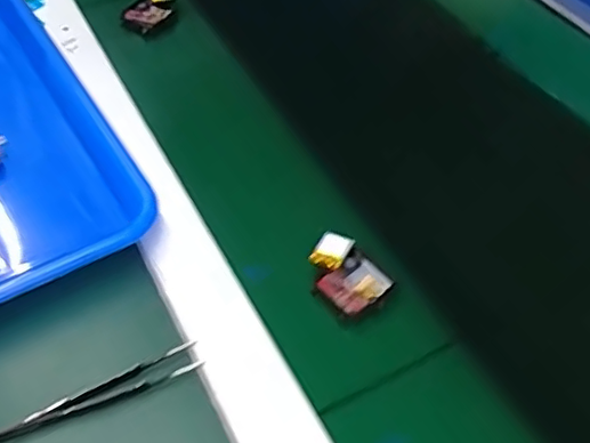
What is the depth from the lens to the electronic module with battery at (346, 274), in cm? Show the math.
Opposite edges: (316, 243), (375, 305)
Physical size across the view ≈ 5.1 cm
Size in pixels = √((375 - 316)² + (305 - 243)²) = 86 px
Focal length ≈ 660 px
Depth = focal length × physical size / size in pixels = 660 × 5.1 / 86 = 39.1 cm
